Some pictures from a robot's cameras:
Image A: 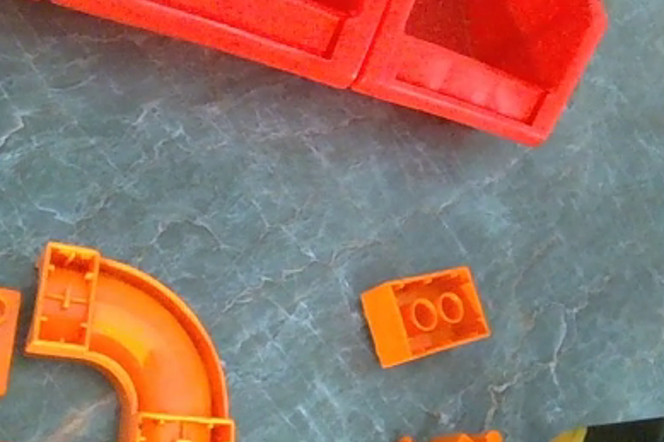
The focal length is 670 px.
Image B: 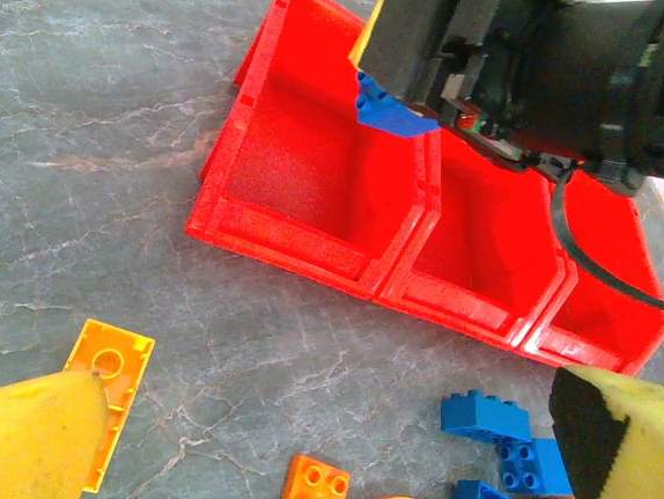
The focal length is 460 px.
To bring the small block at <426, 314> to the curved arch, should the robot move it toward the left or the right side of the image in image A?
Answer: left
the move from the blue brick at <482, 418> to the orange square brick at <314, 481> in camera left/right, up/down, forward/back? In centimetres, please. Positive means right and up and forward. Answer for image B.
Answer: [-10.4, -1.2, -4.6]
